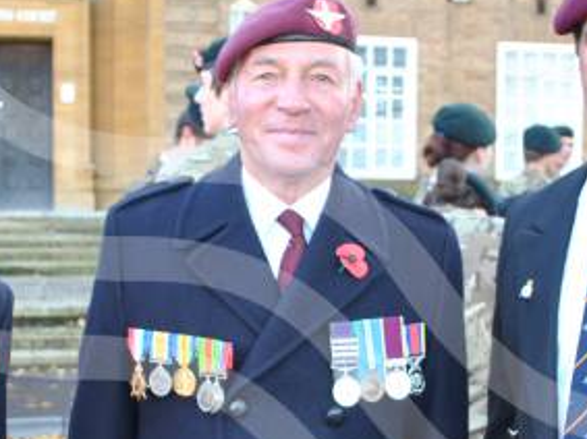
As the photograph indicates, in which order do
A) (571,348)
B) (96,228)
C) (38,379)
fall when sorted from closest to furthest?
(571,348) → (38,379) → (96,228)

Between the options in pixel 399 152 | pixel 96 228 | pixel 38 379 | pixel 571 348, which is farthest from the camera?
pixel 399 152

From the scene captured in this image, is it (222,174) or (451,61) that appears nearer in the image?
(222,174)

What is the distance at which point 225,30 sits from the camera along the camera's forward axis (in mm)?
19350

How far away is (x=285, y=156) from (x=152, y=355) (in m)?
0.52

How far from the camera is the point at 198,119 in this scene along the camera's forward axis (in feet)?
24.1

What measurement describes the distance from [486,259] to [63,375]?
320 inches

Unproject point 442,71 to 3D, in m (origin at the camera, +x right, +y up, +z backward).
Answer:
(2.62, 2.59, -20.53)

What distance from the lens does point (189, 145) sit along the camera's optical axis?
7303 millimetres

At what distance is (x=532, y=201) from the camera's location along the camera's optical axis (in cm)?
273

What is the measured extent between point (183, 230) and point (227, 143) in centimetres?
308

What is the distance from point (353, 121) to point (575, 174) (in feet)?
1.77

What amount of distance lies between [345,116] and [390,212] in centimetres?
28

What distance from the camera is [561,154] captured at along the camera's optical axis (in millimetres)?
11105

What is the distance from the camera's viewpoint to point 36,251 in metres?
15.7

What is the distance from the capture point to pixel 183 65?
19060mm

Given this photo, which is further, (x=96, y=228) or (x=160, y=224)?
(x=96, y=228)

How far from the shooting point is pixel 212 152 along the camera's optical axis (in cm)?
571

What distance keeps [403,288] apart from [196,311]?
48 cm

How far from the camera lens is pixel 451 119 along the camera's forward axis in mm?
4750

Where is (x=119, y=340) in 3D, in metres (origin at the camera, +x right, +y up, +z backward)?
(-0.39, -0.27, -2.55)

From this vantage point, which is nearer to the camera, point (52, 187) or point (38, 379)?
point (38, 379)

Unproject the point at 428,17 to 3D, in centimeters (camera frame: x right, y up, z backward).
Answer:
(235, 351, -2047)
